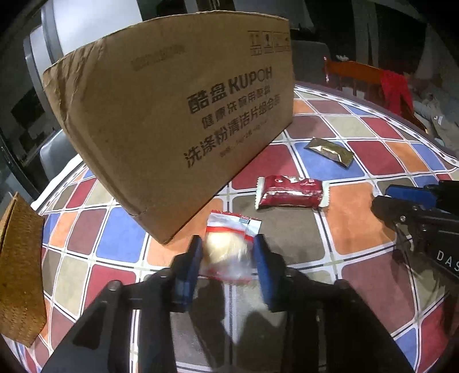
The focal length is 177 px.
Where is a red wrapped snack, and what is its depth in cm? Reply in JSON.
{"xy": [291, 195], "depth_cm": 13.1}
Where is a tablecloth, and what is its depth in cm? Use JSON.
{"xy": [359, 226], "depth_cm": 11.4}
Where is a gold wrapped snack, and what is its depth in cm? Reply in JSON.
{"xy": [329, 151], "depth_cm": 16.4}
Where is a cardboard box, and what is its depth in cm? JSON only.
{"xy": [178, 115], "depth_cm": 9.4}
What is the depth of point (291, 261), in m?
0.112
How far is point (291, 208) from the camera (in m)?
0.140
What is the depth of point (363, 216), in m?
0.118
